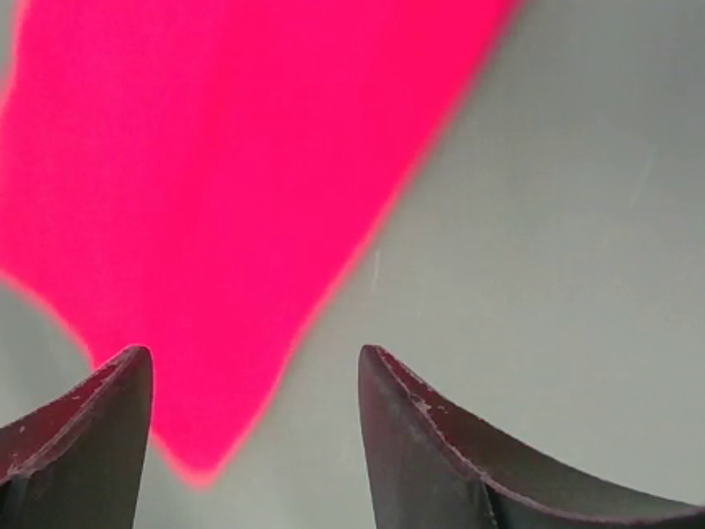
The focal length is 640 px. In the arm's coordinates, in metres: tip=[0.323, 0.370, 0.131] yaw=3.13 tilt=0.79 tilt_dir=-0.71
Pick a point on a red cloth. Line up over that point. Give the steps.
Red cloth: at (249, 49)
Where the gripper would land: (446, 233)
Offset right in the picture: about -0.084 m
Offset up in the picture: about 0.060 m
Picture right, in the arm's axes = (cos(yaw), sin(yaw)) = (cos(3.13), sin(3.13)) = (-1.000, 0.012)
Picture up, in the arm's axes = (-sin(yaw), cos(yaw)) = (-0.012, -1.000)
Move = offset right * picture right + offset up * picture up = -0.084 * (-1.000, 0.012) + 0.060 * (-0.012, -1.000) = (0.083, -0.061) m
Target = tip + move = (0.323, 0.370) + (0.083, -0.061) = (0.406, 0.309) m
Distance to move = sqrt(0.083^2 + (-0.061)^2) = 0.103 m
Lined up already (within 0.02 m)? 0.103 >= 0.02, so no
